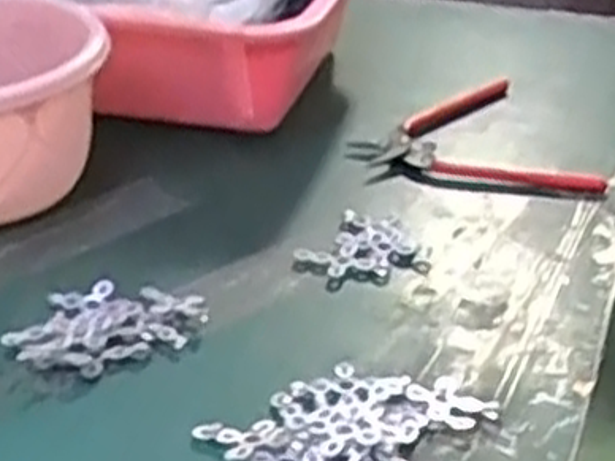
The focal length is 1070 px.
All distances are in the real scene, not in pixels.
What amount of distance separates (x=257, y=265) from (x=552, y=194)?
0.175 m

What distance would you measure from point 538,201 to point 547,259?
56mm

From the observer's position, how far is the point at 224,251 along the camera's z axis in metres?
0.548

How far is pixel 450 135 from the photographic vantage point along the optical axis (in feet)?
2.194

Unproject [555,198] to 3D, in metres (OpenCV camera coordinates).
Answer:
(0.137, -0.017, 0.591)

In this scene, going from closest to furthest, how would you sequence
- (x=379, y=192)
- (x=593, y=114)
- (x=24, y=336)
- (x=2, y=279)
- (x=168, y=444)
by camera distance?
1. (x=168, y=444)
2. (x=24, y=336)
3. (x=2, y=279)
4. (x=379, y=192)
5. (x=593, y=114)

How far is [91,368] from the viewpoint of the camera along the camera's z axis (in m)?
0.470

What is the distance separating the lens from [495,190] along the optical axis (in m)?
0.602

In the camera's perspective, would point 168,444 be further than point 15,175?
No

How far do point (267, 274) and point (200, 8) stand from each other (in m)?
0.182

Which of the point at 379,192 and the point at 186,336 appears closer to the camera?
the point at 186,336

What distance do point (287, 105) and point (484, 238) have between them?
0.163 metres

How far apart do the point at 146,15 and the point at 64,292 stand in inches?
7.28

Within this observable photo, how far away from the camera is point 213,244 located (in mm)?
553

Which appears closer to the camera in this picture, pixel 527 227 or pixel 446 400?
pixel 446 400

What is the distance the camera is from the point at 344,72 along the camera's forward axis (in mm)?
745

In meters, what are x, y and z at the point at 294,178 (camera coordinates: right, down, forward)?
(-0.007, -0.029, 0.615)

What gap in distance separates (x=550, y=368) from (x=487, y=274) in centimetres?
7.4

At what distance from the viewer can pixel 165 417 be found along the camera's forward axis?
44.9cm

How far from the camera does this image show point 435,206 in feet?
1.909

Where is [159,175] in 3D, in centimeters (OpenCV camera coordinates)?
(-8.3, -3.1, 61.4)

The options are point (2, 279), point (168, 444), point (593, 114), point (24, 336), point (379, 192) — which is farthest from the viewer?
point (593, 114)

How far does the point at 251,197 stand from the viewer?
59.3 centimetres
